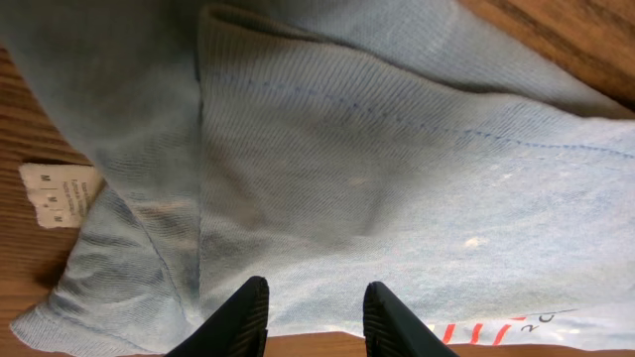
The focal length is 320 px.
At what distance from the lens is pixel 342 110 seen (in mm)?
89

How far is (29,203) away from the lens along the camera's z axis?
0.10 metres

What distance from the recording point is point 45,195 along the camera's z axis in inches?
3.82

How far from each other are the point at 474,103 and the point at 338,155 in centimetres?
4.2

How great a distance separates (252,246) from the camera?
114 millimetres

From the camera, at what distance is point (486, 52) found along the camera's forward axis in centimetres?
8.4

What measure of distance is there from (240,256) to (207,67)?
0.07m

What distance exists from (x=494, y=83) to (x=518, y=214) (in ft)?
0.20

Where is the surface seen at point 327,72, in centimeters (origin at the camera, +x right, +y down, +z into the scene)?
(0.2, -2.7, 8.1)

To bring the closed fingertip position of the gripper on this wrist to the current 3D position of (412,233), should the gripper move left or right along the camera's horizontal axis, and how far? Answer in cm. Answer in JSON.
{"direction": "right", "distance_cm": 3.7}

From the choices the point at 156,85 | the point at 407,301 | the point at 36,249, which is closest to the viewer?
the point at 156,85

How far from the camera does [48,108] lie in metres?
0.08

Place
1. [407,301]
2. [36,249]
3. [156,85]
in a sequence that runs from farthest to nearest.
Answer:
[407,301], [36,249], [156,85]

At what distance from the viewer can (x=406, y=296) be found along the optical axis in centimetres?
15.4

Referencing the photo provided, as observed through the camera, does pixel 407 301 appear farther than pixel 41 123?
Yes

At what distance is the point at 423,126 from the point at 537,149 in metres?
0.04

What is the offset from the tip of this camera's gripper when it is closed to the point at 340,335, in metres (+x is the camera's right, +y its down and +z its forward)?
(0.014, 0.063, 0.103)

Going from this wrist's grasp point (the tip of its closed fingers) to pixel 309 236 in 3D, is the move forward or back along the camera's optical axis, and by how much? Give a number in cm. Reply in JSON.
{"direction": "forward", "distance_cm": 2.1}

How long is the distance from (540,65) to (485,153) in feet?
0.09

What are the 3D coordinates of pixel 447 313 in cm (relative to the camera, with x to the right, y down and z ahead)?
(6.8, 7.0, 16.8)

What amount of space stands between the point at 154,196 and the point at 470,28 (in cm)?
9.9

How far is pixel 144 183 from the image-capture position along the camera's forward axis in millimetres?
93

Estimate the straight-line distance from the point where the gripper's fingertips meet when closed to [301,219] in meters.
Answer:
0.03

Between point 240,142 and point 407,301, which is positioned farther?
point 407,301

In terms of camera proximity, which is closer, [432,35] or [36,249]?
[432,35]

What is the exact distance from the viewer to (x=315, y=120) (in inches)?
3.53

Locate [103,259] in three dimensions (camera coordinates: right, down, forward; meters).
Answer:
(-0.076, 0.028, 0.113)
